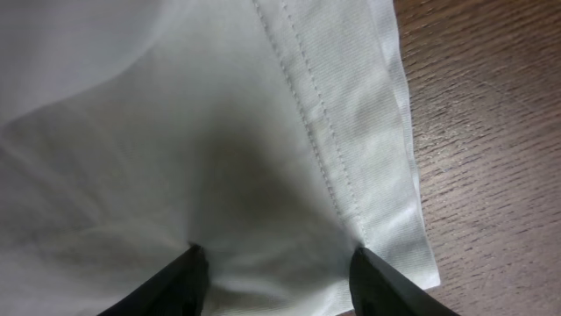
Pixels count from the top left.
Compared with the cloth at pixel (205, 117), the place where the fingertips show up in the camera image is lower.
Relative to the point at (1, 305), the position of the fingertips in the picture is higher.
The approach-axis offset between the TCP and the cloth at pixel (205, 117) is 0.7 centimetres.
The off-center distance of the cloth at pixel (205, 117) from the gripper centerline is 2.1 centimetres to the left.
